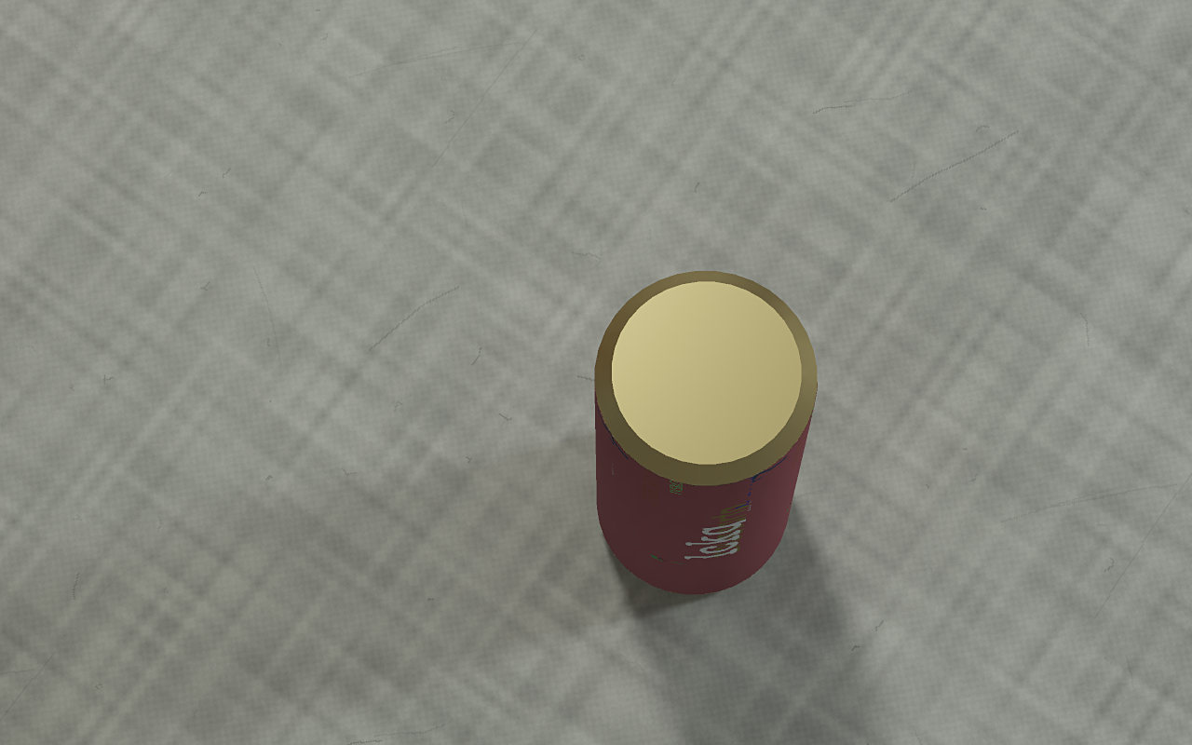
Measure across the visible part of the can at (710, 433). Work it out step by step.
Actual size ≈ 5.2 cm
Edges: (595, 433), (807, 433)
Size in pixels = 807 − 595 = 212 px
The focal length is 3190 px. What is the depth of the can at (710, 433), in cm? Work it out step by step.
Depth = focal length × actual size / size in pixels = 3190 × 5.2 / 212 = 78.2 cm
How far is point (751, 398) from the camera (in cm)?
75.4
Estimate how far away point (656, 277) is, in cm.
90.2
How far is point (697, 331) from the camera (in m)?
0.76
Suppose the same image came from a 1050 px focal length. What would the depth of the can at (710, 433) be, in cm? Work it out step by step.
Depth = focal length × actual size / size in pixels = 1050 × 5.2 / 212 = 25.8 cm
